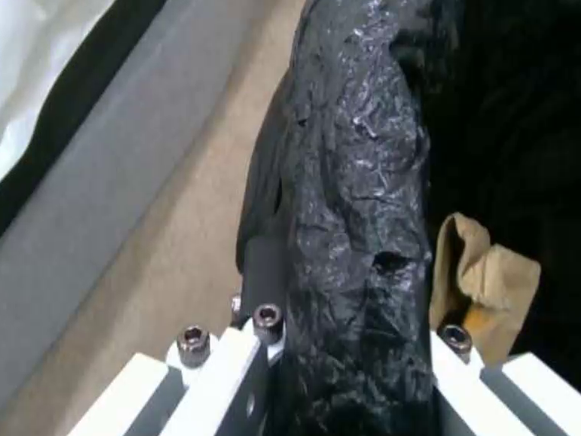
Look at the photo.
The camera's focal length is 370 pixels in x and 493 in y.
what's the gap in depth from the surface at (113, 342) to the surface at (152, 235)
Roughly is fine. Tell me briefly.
8 cm more distance.
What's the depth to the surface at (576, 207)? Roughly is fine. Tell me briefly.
Maybe 20 cm.
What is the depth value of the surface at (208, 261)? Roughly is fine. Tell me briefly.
Somewhere near 57 cm.
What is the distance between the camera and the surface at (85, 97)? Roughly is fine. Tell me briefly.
It's 44 cm away.
